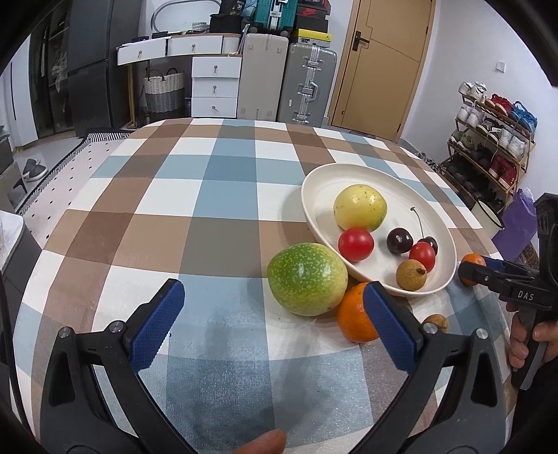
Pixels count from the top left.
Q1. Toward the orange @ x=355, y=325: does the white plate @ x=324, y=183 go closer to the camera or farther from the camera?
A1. Closer.

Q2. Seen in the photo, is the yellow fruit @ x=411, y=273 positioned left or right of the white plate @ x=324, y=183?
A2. Right.

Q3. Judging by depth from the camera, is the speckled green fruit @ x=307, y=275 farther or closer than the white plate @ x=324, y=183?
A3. Closer.

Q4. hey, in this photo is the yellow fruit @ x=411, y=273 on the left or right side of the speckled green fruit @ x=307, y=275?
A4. Right.

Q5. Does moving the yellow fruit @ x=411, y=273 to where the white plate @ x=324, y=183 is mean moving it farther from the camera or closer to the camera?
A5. Farther.

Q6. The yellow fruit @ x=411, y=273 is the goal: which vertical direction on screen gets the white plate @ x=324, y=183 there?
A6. Down.

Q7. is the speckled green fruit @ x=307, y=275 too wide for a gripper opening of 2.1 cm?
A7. Yes.

